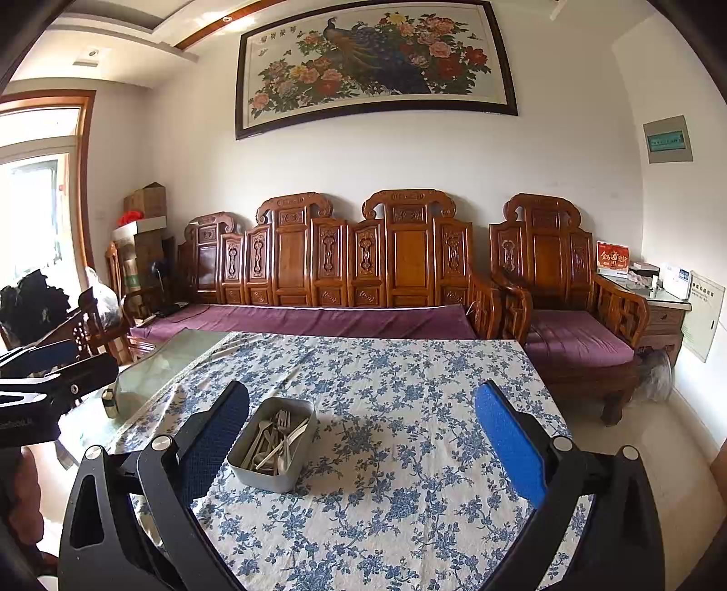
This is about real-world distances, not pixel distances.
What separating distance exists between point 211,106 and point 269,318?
67.90 inches

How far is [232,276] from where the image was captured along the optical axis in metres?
1.76

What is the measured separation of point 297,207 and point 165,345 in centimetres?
108.8

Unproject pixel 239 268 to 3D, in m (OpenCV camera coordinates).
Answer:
(-0.821, -0.258, 1.745)

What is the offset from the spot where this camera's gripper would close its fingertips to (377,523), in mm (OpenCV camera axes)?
(22, 294, 204)

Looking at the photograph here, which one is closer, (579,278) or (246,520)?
(246,520)

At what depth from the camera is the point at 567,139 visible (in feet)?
3.70

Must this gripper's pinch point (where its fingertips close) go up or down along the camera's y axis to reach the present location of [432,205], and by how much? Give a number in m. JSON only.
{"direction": "up", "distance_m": 0.592}

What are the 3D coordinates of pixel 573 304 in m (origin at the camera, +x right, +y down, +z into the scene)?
(1.229, -0.012, 1.291)

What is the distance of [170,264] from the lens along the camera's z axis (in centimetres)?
185.0

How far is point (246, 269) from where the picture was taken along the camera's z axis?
173.3 centimetres

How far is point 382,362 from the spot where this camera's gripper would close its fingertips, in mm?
680

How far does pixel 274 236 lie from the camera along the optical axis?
1.66 metres

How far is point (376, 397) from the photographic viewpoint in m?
0.65

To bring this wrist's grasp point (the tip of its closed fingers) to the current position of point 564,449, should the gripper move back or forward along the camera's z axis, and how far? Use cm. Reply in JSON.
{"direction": "back", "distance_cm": 6.8}

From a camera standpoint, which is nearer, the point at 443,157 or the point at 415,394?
the point at 415,394

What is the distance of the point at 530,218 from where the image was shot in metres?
1.32

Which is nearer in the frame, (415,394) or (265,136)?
(415,394)

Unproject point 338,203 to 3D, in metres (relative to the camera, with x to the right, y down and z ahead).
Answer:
(-0.140, -0.613, 1.579)

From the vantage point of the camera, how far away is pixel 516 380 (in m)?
0.65

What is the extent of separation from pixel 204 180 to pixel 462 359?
81.11 inches

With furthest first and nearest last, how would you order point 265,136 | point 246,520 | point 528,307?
point 265,136 > point 528,307 > point 246,520

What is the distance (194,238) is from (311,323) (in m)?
1.27

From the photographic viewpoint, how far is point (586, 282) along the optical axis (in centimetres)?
125.7

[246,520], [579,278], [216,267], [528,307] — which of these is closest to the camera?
[246,520]

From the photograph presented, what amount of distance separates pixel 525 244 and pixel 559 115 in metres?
0.92

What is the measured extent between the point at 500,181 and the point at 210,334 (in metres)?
1.67
